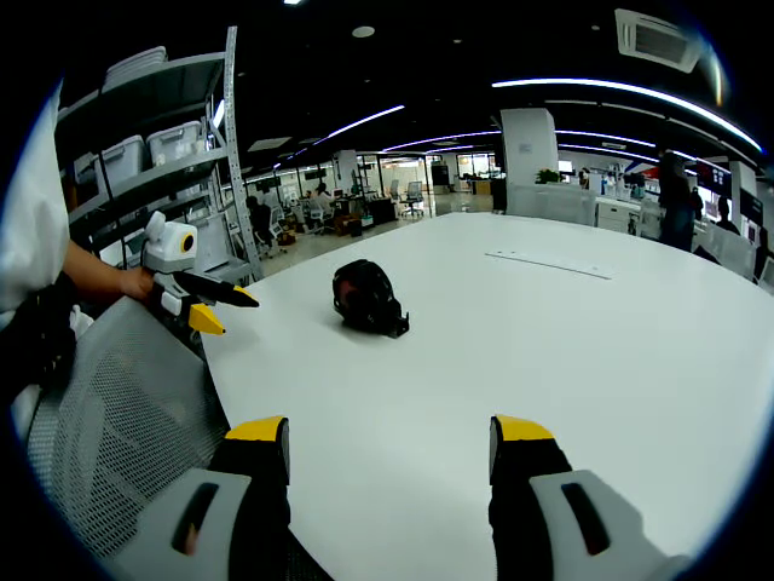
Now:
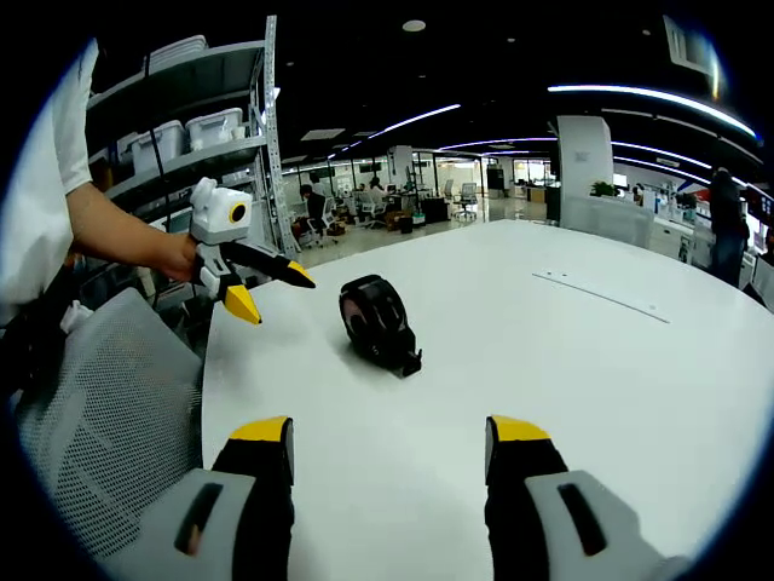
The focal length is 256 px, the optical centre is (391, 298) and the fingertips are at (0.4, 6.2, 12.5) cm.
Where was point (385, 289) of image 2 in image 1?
[374, 268]
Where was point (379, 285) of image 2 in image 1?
[368, 265]
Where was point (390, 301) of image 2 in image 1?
[380, 277]
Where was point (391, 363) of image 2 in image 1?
[384, 327]
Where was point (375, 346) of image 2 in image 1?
[370, 315]
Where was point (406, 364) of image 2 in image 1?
[397, 326]
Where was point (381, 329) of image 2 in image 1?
[375, 300]
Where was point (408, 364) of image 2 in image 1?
[399, 325]
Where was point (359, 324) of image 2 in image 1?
[355, 299]
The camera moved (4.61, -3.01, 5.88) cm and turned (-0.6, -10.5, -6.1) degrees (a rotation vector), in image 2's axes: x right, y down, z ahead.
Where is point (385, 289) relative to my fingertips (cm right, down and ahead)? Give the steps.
Same point in image 1: (374, 268)
Lens distortion: small
Corrected for the turn = (374, 268) rotated by (0.6, 10.5, 6.1) degrees = (424, 266)
Parallax in x = 424 − 385 = 39 px
Pixels from centre = 424 − 391 = 33 px
Depth = (focal length × move right − pixels from centre × move ahead) / parallax = (256 × 4.61 − 33 × 5.88) / 39 = (1180.16 − 194.04) / 39 = 986.12 / 39 = 25.3 cm
Right of the camera = (x − centre x) × depth / focal length = (385 − 391) × 25.3 / 256 = -0.6 cm
Down from the camera = (y − centre y) × depth / focal length = (289 − 298) × 25.3 / 256 = -0.9 cm
Offset = (right, down, depth) − fingertips = (-0.6, -0.9, 25.3) − (0.4, 6.2, 12.5) = (-1.0, -7.1, 12.8) cm
Between the fingers? no
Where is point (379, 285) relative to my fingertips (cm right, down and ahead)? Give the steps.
Same point in image 1: (368, 265)
Lens distortion: small
Corrected for the turn = (368, 265) rotated by (0.6, 10.5, 6.1) degrees = (419, 262)
Parallax in x = 419 − 379 = 40 px
Pixels from centre = 419 − 391 = 28 px
Depth = (focal length × move right − pixels from centre × move ahead) / parallax = (256 × 4.61 − 28 × 5.88) / 40 = (1180.16 − 164.64) / 40 = 1015.52 / 40 = 25.4 cm
Right of the camera = (x − centre x) × depth / focal length = (379 − 391) × 25.4 / 256 = -1.2 cm
Down from the camera = (y − centre y) × depth / focal length = (285 − 298) × 25.4 / 256 = -1.3 cm
Offset = (right, down, depth) − fingertips = (-1.2, -1.3, 25.4) − (0.4, 6.2, 12.5) = (-1.6, -7.5, 12.9) cm
Between the fingers? no
